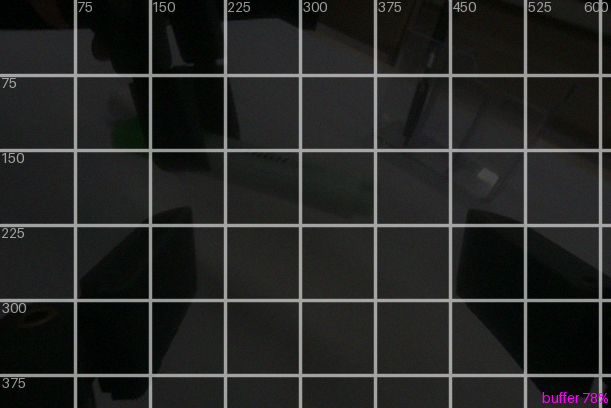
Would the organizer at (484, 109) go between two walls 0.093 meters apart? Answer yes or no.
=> no
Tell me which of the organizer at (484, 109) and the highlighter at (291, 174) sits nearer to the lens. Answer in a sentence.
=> In this photo, of the organizer at (484, 109) and the highlighter at (291, 174), the one closer to the camera is the highlighter.
